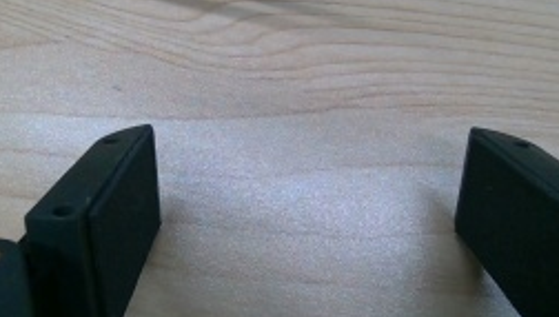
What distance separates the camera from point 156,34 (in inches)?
5.09

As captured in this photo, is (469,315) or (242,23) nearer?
(469,315)

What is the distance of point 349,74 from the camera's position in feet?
0.41

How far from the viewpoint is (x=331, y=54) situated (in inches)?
5.04

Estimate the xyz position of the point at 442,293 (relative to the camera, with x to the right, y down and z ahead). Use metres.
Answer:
(0.034, 0.028, 0.102)

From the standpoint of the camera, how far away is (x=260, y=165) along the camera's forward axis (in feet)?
0.37

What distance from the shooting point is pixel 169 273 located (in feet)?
0.33

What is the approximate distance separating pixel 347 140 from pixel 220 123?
1.22 inches

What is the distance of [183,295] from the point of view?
0.327 ft

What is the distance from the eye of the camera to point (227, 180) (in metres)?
0.11

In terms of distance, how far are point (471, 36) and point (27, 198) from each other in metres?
0.12

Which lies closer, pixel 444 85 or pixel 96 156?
pixel 96 156

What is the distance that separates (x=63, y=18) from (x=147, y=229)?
2.96 inches

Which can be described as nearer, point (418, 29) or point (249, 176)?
point (249, 176)

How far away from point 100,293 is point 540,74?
119mm

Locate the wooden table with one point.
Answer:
(422, 65)

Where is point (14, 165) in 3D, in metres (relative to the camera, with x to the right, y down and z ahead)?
(-0.062, 0.002, 0.111)

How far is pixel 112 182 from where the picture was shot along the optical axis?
0.07 metres
